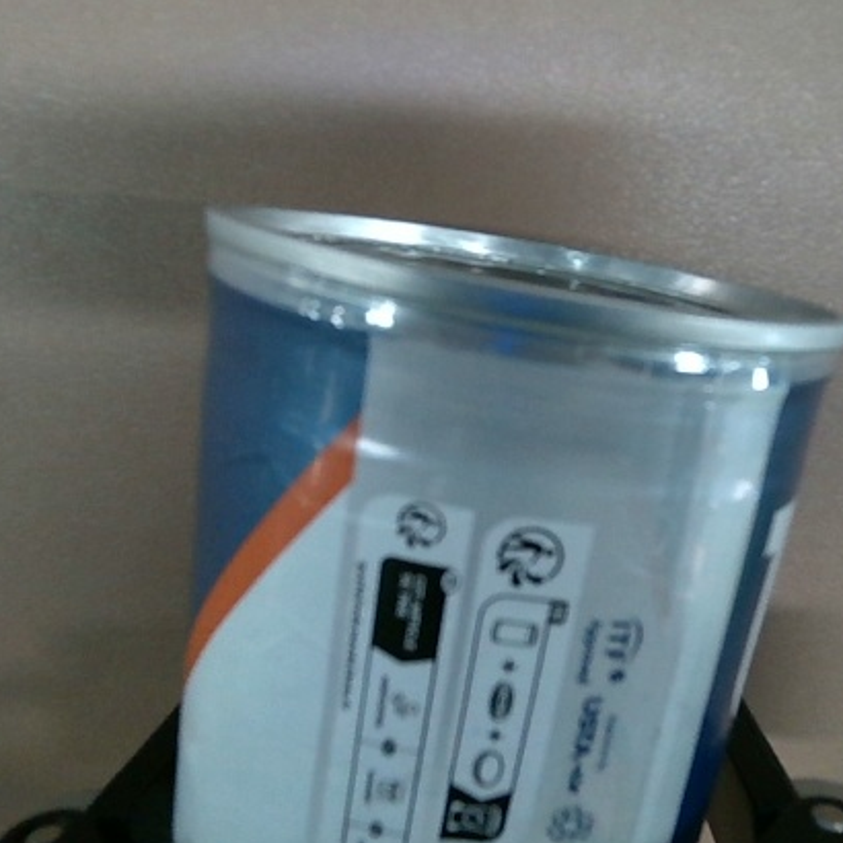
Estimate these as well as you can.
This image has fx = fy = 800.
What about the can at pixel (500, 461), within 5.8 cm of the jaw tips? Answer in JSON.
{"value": false}
